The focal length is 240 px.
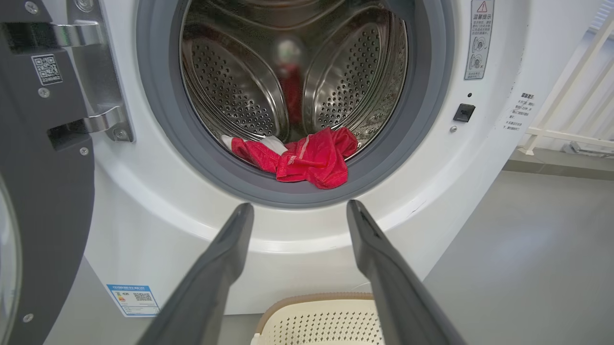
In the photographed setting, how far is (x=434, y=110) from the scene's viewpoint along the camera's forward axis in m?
0.275

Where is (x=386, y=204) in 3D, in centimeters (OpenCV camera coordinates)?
(12.0, 5.6, 35.0)

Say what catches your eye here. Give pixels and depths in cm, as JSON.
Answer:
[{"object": "washing machine door", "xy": [42, 216], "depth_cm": 17.4}, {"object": "small QR-code sticker", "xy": [46, 69], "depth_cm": 15.8}]

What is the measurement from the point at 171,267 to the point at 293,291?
20.5cm

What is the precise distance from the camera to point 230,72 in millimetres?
503

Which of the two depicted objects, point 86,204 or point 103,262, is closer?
point 86,204

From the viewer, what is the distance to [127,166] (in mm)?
261

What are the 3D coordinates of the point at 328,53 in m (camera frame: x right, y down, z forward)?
(0.050, -0.245, 0.506)

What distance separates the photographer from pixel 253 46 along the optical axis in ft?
1.624

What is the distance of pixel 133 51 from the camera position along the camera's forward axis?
205 mm

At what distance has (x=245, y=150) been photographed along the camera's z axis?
0.343 meters

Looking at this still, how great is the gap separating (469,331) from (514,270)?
0.316 metres

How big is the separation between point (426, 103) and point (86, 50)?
13.21 inches

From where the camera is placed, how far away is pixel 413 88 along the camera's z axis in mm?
283

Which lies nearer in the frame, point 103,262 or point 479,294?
point 103,262

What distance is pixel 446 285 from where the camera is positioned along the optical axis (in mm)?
591

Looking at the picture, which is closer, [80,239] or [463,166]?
[80,239]

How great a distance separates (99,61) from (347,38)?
0.426 meters
